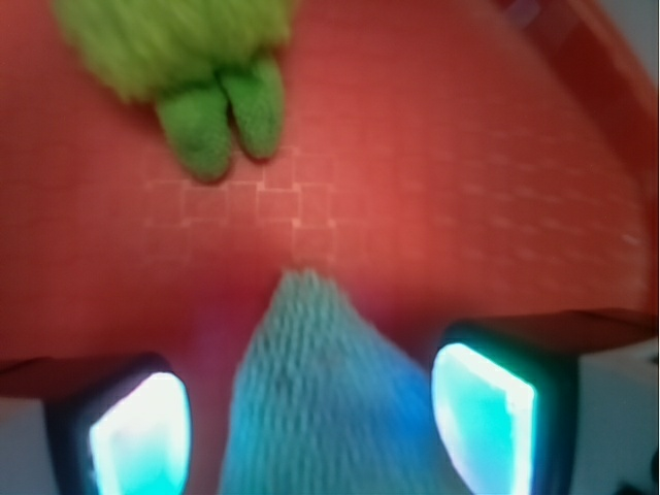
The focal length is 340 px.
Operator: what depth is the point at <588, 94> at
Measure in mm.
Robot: 102 mm
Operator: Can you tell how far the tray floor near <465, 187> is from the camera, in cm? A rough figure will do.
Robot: 10 cm
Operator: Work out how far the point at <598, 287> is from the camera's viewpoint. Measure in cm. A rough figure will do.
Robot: 11 cm
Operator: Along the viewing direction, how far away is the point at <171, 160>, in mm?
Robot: 84 mm
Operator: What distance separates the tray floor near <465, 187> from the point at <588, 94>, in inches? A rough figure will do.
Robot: 2 in
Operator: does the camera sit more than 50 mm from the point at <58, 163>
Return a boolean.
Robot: true
